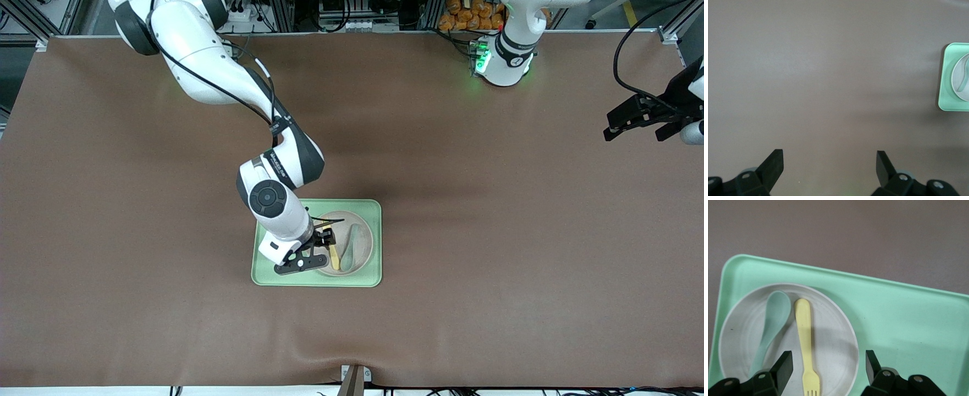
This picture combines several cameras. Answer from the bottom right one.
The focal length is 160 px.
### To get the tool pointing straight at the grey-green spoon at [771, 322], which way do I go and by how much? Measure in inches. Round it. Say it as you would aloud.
left by three inches, up by one inch

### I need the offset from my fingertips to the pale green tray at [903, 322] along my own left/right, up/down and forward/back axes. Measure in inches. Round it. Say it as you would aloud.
right by four inches, up by one inch, forward by two inches

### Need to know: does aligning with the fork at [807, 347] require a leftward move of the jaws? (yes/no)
yes

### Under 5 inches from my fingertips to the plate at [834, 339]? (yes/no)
yes

